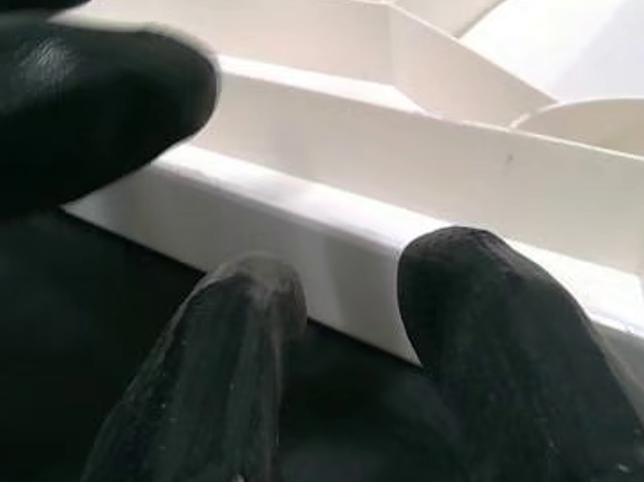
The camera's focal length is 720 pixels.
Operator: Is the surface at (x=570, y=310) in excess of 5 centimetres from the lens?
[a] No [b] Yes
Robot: b
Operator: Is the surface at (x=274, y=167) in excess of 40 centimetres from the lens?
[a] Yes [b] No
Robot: b
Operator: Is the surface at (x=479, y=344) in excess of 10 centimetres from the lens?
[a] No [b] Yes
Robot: a
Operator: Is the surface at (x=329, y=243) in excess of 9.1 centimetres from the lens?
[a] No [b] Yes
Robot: b
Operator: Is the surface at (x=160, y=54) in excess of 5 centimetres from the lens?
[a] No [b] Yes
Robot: b
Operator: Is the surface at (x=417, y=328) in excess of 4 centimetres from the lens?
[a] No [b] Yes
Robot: b
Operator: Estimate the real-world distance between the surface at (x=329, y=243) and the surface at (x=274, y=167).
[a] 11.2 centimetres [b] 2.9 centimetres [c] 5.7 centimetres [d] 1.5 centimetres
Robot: c
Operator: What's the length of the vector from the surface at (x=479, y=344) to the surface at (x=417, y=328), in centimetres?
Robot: 1.9 centimetres
